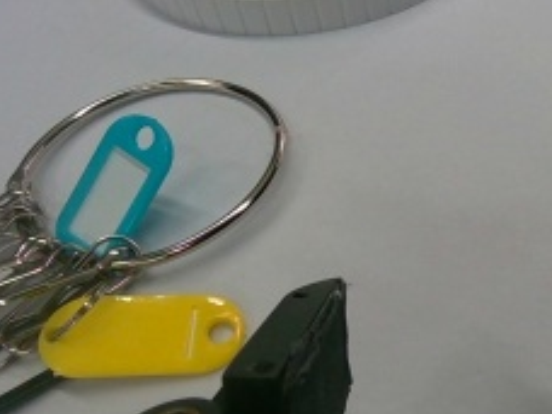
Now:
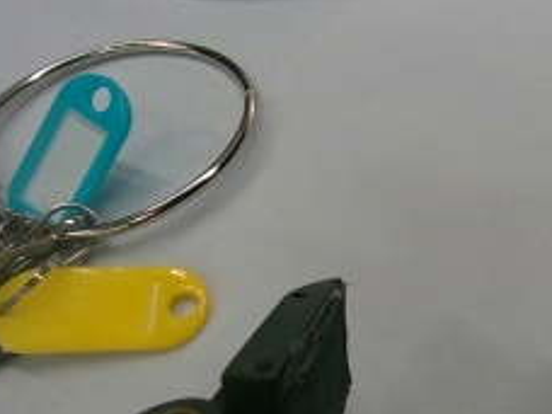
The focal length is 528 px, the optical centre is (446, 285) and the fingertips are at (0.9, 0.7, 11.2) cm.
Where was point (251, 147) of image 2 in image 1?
[281, 180]
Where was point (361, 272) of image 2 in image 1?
[376, 292]
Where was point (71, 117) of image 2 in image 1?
[116, 154]
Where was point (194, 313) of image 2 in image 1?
[231, 339]
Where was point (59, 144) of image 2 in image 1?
[105, 179]
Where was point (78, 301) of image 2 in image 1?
[122, 327]
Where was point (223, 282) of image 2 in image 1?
[257, 308]
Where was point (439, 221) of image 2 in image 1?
[455, 247]
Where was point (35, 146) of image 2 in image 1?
[82, 181]
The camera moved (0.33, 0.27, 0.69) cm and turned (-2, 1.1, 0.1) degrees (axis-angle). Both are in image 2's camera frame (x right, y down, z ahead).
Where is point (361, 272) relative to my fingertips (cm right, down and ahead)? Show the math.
Match in image 1: (376, 292)
Lens distortion: small
Without the rotation = (376, 292) rotated by (2, -1.1, -0.1) degrees = (366, 274)
Disparity in x = 366 - 361 = 5 px, too small to triangulate
Estimated depth ≈ 13.9 cm
Right of the camera = (x - centre x) × depth / focal length = (361 - 446) × 13.9 / 528 = -2.2 cm
Down from the camera = (y - centre y) × depth / focal length = (272 - 285) × 13.9 / 528 = -0.3 cm
Offset = (right, down, depth) - fingertips = (-2.2, -0.3, 13.9) - (0.9, 0.7, 11.2) = (-3.1, -1.0, 2.7) cm
Between the fingers? no
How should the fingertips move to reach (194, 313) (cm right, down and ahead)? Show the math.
Match in image 1: (231, 339)
Lens distortion: small
Without the rotation = (231, 339) rotated by (2, -1.1, -0.1) degrees = (220, 321)
Disparity in x = 220 - 194 = 26 px
Pixels from centre = 220 - 446 = -226 px
Depth = (focal length × move right - pixels from centre × move ahead) / disparity = (528 × 0.33 - (-226) × 0.69) / 26 = (174.24 - (-155.94)) / 26 = 330.18 / 26 = 12.7 cm
Right of the camera = (x - centre x) × depth / focal length = (194 - 446) × 12.7 / 528 = -6.1 cm
Down from the camera = (y - centre y) × depth / focal length = (313 - 285) × 12.7 / 528 = 0.7 cm
Offset = (right, down, depth) - fingertips = (-6.1, 0.7, 12.7) - (0.9, 0.7, 11.2) = (-7.0, 0.0, 1.5) cm
Between the fingers? no
